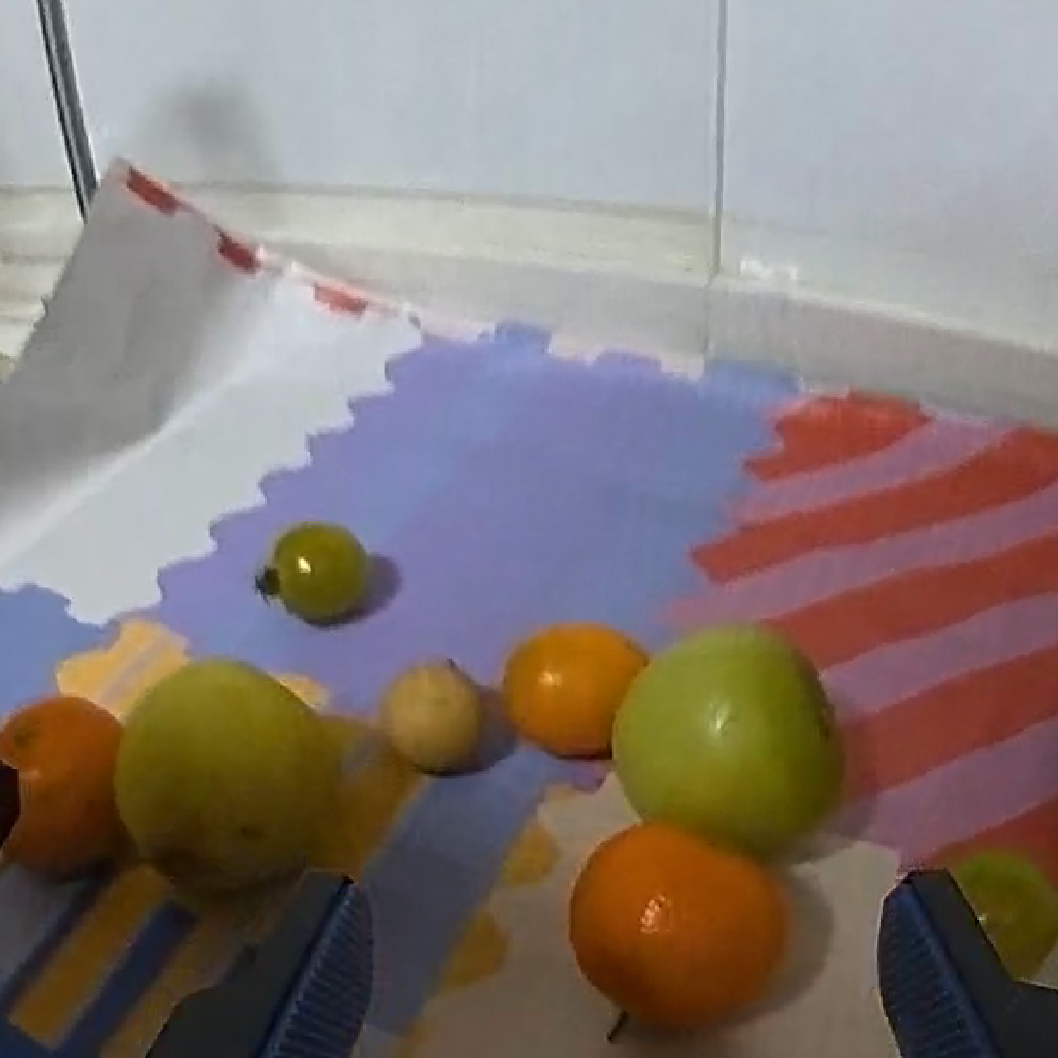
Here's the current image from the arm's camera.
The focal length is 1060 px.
To put the green tomato located at (x=319, y=565) where the small orange fruit located at (x=682, y=922) is, should it go right or left in the photo?
1: right 2: left
1
Does the green tomato located at (x=319, y=565) need to move down or up in the image so that it reaches the small orange fruit located at (x=682, y=922)?
1: down 2: up
1
If the robot picked up the green tomato located at (x=319, y=565) and carried it to the small orange fruit located at (x=682, y=922), would that object end up farther from the camera or closer to it than where it started?
1: closer 2: farther
1
With the gripper camera view in mind, would the small orange fruit located at (x=682, y=922) be wider than 0.09 m?
1: No 2: Yes
1
